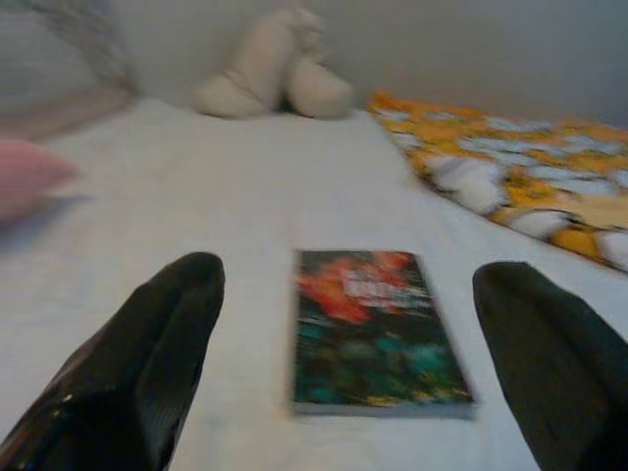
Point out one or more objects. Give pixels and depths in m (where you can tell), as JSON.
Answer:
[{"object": "book", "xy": [371, 330], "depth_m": 0.356}, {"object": "cream plush toy", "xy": [270, 73]}]

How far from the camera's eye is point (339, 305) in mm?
384

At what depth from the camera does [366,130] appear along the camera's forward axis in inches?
39.80

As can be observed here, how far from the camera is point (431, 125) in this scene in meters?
1.055

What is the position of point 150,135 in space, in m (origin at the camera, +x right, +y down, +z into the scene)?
(-0.376, -0.225, 0.892)

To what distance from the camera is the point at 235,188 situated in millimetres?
657

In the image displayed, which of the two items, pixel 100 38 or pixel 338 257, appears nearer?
pixel 338 257

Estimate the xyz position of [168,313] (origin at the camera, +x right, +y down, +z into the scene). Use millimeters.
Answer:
(-26, 13, 69)

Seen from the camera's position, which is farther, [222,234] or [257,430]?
[222,234]

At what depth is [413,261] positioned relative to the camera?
46.1cm

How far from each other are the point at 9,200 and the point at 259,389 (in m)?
0.354

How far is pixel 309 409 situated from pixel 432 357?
11.4cm

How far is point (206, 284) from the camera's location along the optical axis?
89 mm

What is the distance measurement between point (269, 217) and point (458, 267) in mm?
264

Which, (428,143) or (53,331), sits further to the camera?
(428,143)

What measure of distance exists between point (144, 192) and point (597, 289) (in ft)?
2.042

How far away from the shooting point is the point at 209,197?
62.1cm

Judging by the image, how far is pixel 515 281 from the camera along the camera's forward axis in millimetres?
87
